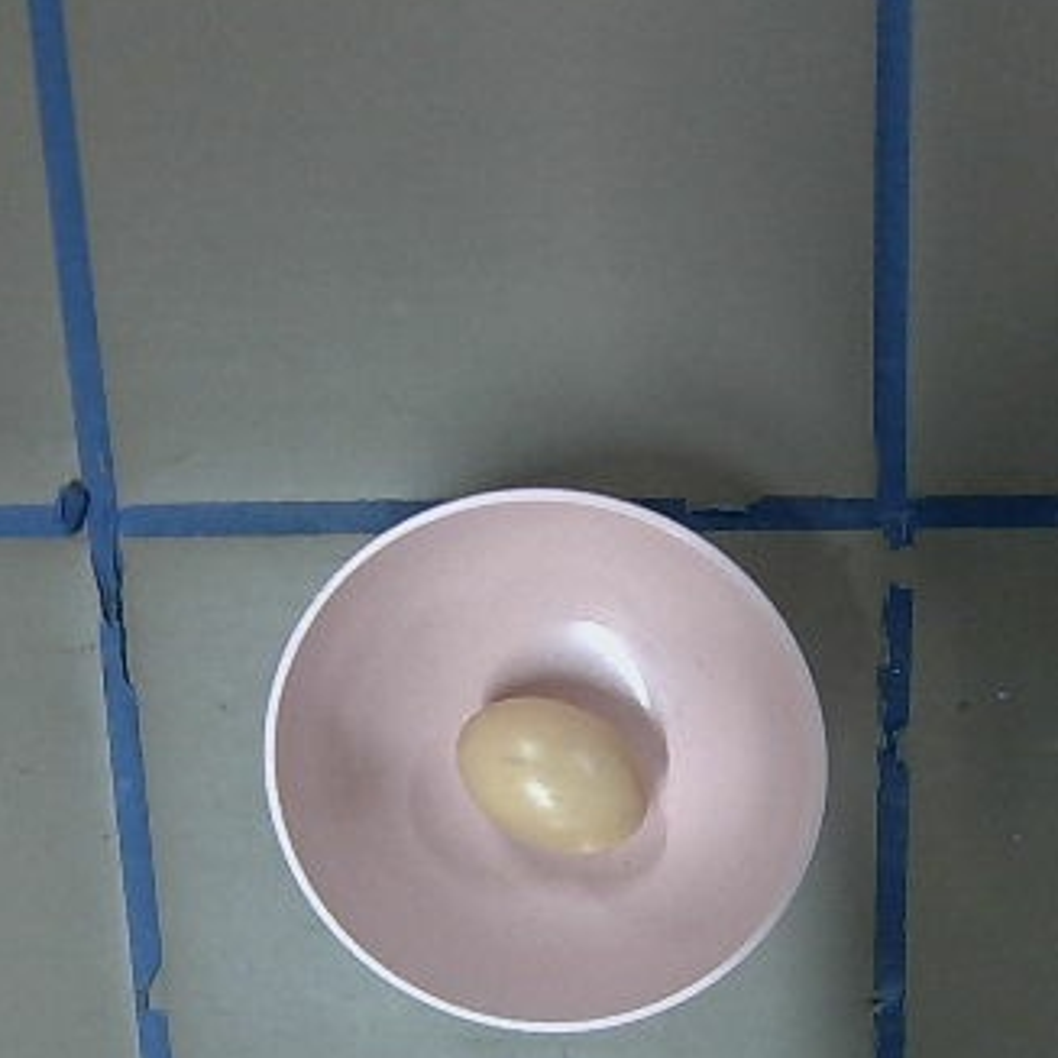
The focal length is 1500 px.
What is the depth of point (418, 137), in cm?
42.4
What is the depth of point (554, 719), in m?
0.43
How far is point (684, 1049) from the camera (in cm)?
49.1
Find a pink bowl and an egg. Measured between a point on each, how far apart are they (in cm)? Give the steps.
Pink bowl: at (577, 596), depth ≈ 44.5 cm
Egg: at (548, 774), depth ≈ 42.8 cm
Difference in the image plane ≈ 5.3 cm
Depth difference = 44.5 − 42.8 = 1.7 cm
Distance = √(difference in the image plane² + depth difference²) = √(5.3² + 1.7²) = 5.6 cm
